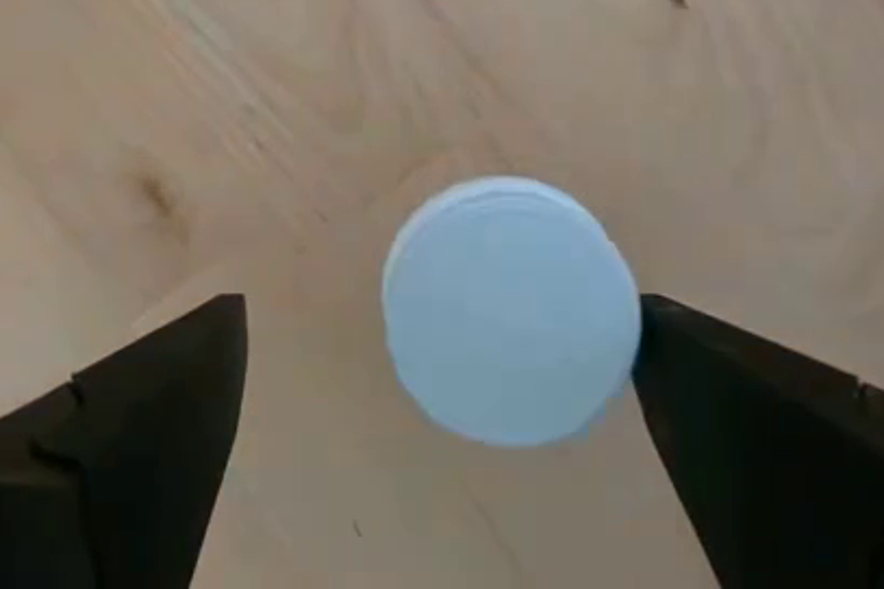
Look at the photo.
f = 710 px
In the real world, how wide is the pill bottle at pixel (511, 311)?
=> About 1.4 in, judging by the image.
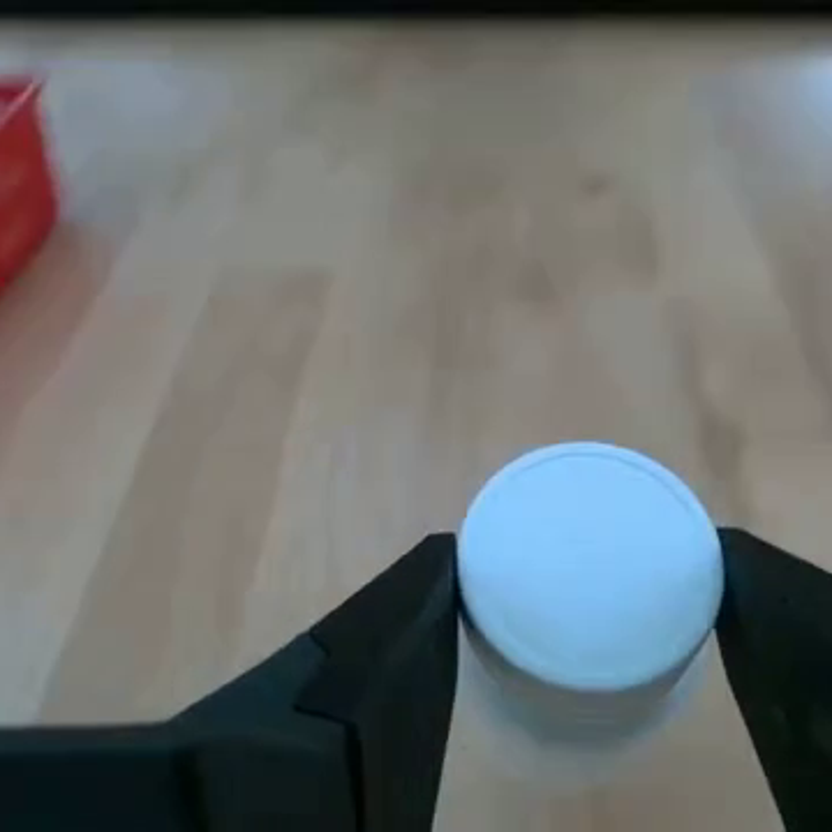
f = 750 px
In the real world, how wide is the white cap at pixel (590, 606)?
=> About 1.3 in, judging by the image.
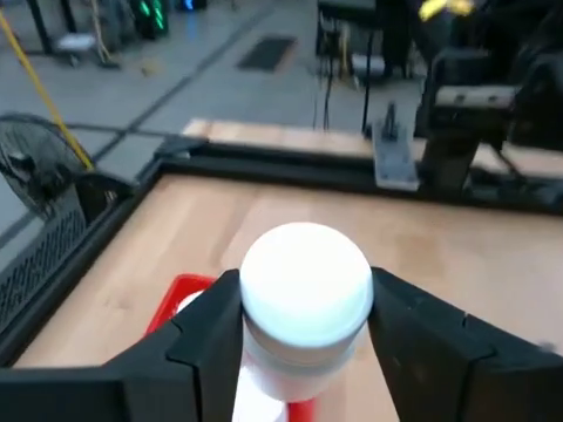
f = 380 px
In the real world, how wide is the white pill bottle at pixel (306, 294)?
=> About 1.2 in, judging by the image.
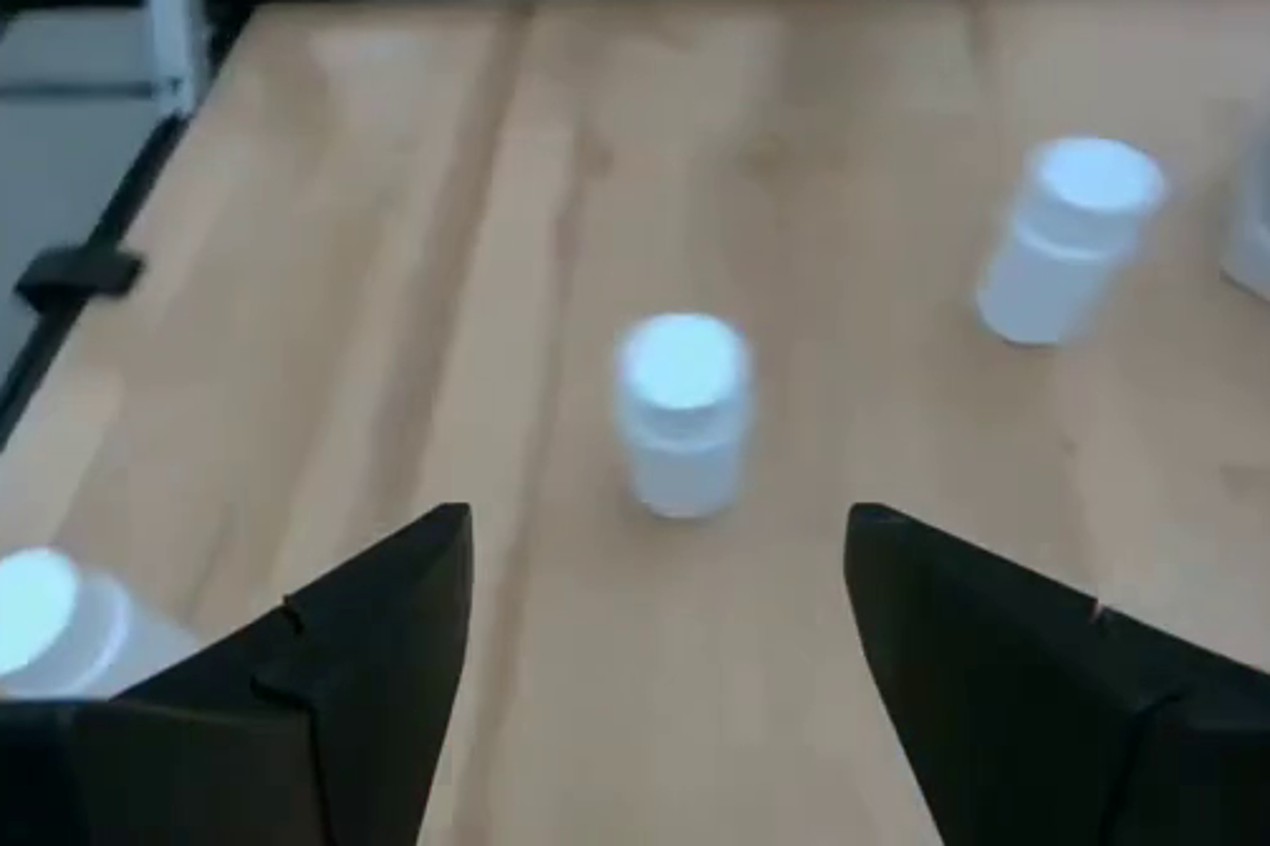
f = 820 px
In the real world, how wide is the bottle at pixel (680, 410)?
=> About 1.7 in, judging by the image.
